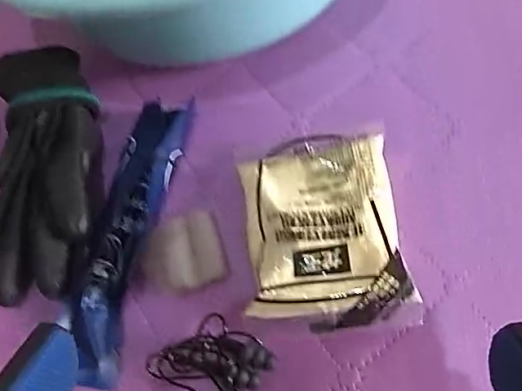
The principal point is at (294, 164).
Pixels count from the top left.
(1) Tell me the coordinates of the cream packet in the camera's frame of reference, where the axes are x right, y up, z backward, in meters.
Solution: (0.017, -0.019, -0.224)
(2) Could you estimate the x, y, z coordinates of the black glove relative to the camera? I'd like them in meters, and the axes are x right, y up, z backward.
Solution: (-0.123, -0.003, -0.234)
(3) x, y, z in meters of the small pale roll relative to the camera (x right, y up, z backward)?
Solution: (-0.046, -0.033, -0.228)
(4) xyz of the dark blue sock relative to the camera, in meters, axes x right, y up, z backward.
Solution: (-0.074, -0.011, -0.235)
